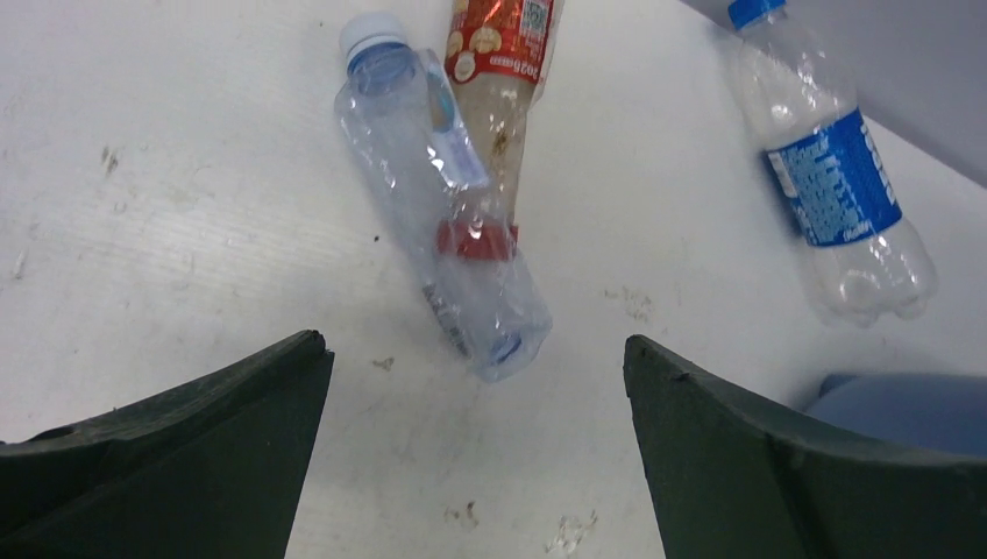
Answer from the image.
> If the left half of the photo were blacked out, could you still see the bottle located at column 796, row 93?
Yes.
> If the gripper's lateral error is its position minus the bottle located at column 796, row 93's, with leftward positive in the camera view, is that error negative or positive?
Positive.
